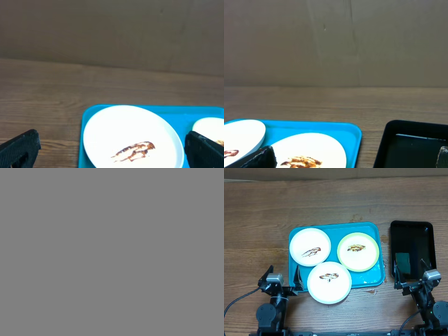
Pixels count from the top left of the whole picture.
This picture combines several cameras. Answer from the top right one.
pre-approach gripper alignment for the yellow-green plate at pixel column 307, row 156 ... left: 9.9 cm and down: 19.1 cm
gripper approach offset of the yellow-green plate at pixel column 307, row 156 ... 18.9 cm
